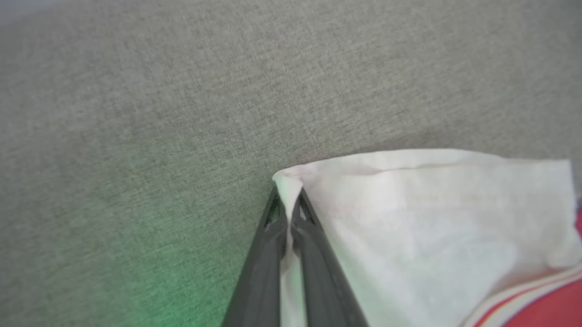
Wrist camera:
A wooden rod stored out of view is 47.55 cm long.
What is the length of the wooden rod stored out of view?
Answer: The wooden rod is 47.55 cm long.
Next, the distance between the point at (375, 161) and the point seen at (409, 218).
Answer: about 2.9 cm
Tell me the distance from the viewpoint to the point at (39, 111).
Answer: about 9.4 cm
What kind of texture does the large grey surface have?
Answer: It has a fine, woven, fabric-like texture.
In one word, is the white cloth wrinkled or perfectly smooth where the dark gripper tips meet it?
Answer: Wrinkled
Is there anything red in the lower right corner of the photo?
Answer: Yes, something red is there.
